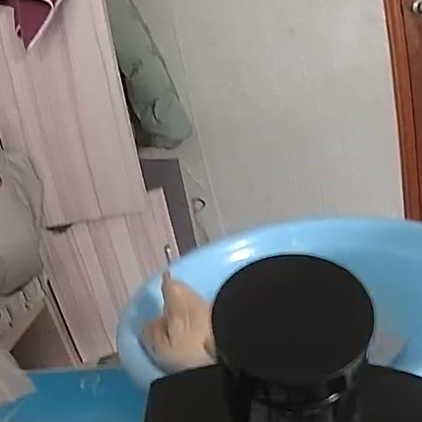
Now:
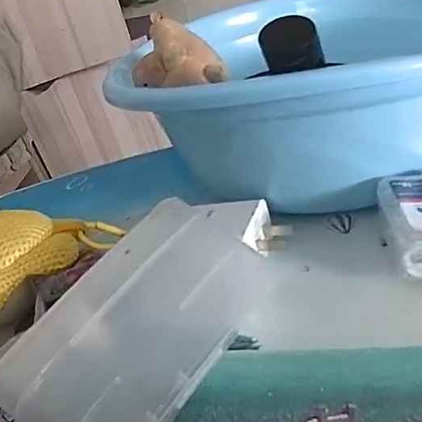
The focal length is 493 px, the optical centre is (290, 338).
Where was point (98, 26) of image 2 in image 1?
[116, 176]
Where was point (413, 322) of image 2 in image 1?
out of view
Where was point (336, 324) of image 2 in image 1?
out of view
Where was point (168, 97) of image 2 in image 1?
hidden
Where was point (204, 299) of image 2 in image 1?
out of view
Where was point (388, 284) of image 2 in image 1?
out of view
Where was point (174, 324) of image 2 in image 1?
out of view
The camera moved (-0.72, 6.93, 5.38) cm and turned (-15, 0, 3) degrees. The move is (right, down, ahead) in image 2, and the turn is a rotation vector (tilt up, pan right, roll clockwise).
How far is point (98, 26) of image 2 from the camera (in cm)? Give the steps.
Match in image 1: (116, 176)
Lens distortion: too large to triangulate
Depth by eye: about 77.7 cm
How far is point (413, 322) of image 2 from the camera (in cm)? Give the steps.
Match in image 1: out of view, so can't triangulate
Depth by eye: about 20.1 cm
